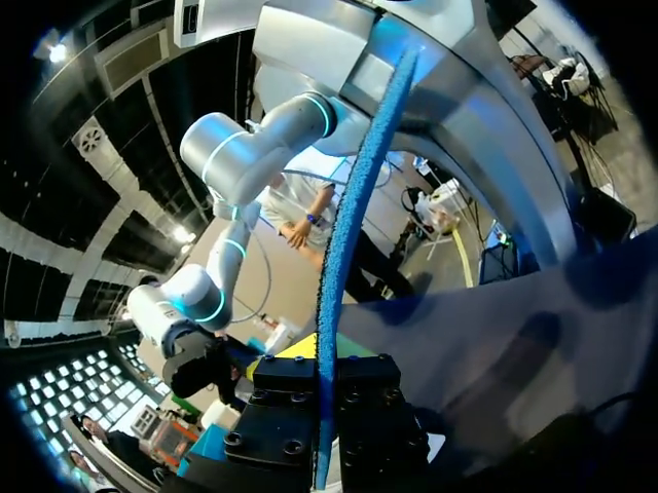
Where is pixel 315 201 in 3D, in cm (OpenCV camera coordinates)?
(-7.5, -30.7, 131.5)

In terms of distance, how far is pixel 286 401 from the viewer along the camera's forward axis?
66mm

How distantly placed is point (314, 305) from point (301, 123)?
197.7cm

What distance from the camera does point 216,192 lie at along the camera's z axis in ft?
1.146

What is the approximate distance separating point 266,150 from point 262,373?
0.358m

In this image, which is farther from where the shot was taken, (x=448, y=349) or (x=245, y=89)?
(x=245, y=89)

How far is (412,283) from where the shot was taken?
189.3cm

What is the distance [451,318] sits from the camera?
0.967 feet

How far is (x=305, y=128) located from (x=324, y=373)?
43.8 cm

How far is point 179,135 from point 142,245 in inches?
125.86

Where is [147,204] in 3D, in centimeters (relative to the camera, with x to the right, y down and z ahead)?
(-450.7, -117.2, 397.8)

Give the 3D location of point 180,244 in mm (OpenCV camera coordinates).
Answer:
(-4660, -210, 5774)

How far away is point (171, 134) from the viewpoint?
11.008 ft

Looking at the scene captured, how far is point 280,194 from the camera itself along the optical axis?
53.97 inches

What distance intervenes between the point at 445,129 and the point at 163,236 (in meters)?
6.937

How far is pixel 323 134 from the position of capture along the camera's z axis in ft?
1.479

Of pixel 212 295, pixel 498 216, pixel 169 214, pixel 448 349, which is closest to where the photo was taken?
pixel 448 349

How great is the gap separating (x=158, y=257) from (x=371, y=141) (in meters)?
7.334

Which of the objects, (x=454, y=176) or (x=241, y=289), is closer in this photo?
(x=454, y=176)

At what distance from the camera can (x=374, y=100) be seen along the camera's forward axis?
0.304 meters

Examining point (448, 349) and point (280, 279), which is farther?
point (280, 279)

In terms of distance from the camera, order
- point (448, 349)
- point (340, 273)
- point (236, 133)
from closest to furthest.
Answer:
point (340, 273) < point (448, 349) < point (236, 133)

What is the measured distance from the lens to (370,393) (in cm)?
6.8
